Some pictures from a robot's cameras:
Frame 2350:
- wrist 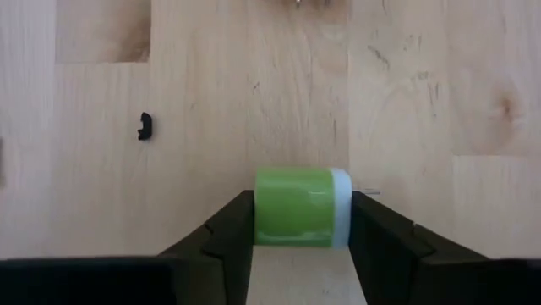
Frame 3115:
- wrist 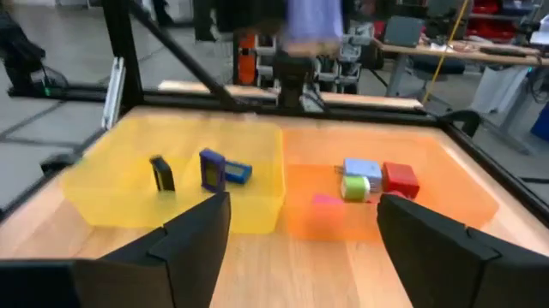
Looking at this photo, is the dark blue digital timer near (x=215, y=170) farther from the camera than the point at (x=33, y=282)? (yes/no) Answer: Yes.
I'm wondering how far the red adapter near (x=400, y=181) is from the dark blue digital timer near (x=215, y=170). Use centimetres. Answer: 27.1
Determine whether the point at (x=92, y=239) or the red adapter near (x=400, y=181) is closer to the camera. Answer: point at (x=92, y=239)
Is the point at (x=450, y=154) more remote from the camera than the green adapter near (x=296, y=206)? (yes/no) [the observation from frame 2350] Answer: Yes.
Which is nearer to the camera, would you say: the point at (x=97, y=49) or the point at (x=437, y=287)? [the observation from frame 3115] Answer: point at (x=437, y=287)
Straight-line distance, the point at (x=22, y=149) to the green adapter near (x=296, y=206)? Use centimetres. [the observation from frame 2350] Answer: 13.7
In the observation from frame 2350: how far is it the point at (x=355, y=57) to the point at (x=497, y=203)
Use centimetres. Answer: 9.2
